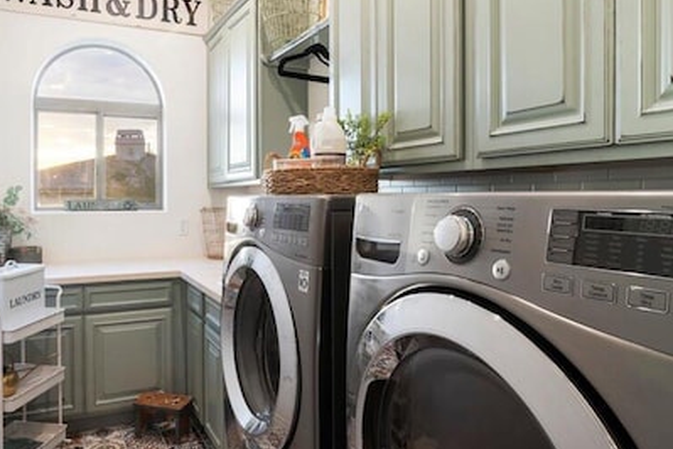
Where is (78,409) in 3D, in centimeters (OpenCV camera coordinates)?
(-135, 96, 256)

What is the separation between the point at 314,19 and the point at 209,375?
1.74 meters

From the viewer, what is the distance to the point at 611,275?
1.91 ft

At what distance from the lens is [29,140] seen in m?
2.83

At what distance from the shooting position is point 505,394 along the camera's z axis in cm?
72

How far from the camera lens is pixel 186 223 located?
335cm

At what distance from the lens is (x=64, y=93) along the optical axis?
118 inches

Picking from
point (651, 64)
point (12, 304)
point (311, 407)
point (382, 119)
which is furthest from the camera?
point (12, 304)

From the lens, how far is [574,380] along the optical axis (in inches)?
24.1

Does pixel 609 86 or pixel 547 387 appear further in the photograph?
pixel 609 86

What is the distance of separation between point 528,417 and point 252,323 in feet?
3.43

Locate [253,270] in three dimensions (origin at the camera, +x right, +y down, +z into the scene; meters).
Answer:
(-0.24, 0.13, 1.43)

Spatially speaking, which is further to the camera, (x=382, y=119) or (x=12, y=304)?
(x=12, y=304)

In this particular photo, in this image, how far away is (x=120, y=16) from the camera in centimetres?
300

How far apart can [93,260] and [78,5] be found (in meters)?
1.63

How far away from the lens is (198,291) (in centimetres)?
247

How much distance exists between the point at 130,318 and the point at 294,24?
1774 millimetres

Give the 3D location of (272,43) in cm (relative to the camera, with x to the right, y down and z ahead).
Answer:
(-32, -88, 233)

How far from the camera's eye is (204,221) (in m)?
3.37

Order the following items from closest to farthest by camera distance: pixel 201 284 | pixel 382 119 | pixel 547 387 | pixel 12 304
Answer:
pixel 547 387 < pixel 382 119 < pixel 12 304 < pixel 201 284

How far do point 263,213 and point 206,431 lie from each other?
1.52 metres

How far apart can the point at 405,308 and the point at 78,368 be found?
235cm
